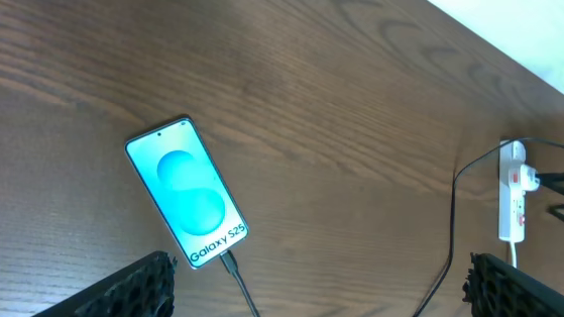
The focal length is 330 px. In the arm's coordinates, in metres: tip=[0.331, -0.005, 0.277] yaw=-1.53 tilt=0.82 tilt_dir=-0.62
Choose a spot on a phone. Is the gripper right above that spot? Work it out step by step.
Phone: pixel (168, 154)
Spot straight below the gripper: (164, 224)
Offset right in the picture ≈ -0.002 m
Offset up in the picture ≈ 0.070 m
Picture right, in the arm's axes = (cos(yaw), sin(yaw)) = (cos(-1.53), sin(-1.53)) = (0.041, -0.999)
Picture up, in the arm's axes = (-sin(yaw), cos(yaw)) = (0.999, 0.041)
Move = offset right * picture right + offset up * picture up = -0.002 * (0.041, -0.999) + 0.070 * (0.999, 0.041) = (0.070, 0.005) m
Goal = tip + move = (0.331, -0.005) + (0.070, 0.005) = (0.401, 0.000) m
Distance to move = sqrt(0.070^2 + 0.005^2) = 0.070 m
Lined up (within 0.02 m)? 0.070 >= 0.02, so no
